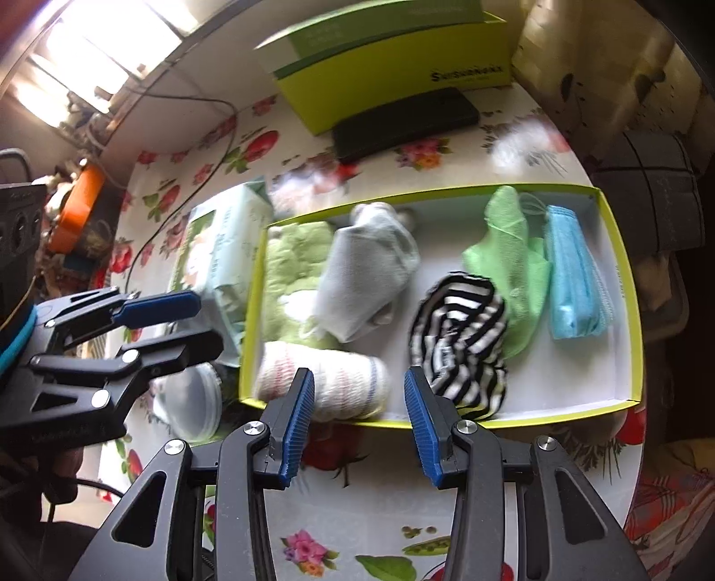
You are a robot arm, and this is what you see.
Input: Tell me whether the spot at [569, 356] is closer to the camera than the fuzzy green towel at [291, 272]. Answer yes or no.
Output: yes
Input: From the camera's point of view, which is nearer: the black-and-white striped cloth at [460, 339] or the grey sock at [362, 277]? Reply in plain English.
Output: Closer: the black-and-white striped cloth
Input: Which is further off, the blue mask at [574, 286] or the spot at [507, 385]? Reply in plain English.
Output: The spot at [507, 385], it's more distant.
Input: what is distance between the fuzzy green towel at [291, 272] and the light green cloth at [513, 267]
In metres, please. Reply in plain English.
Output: Around 0.153 meters, point to point.
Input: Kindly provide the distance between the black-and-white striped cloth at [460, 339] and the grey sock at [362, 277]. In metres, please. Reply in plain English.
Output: Just about 0.067 meters.
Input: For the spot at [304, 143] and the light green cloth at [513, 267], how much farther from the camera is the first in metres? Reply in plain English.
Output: By about 0.163 meters.
